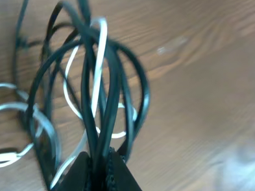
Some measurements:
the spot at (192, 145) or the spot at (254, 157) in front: spot at (192, 145)
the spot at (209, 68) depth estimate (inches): 17.6
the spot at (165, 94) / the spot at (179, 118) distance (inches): 1.9
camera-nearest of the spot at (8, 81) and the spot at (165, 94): spot at (8, 81)
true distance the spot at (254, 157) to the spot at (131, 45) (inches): 12.7
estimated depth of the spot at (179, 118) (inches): 14.4
